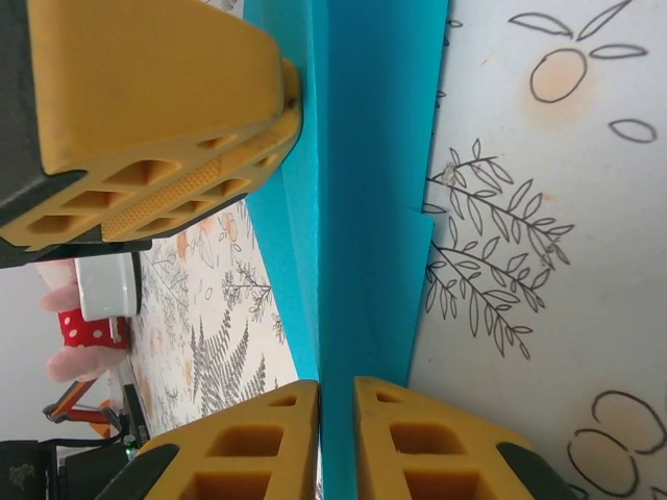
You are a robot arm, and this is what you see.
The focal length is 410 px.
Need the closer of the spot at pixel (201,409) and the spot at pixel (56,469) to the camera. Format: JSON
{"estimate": "spot at pixel (201,409)"}
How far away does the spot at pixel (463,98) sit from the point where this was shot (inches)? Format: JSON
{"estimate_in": 3.1}
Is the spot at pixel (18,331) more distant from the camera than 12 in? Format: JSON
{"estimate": true}
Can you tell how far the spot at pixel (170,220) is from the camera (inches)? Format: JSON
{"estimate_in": 4.5}
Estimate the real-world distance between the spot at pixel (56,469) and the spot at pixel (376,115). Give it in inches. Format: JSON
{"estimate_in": 17.2}
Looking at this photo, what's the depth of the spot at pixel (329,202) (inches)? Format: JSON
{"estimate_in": 3.4}
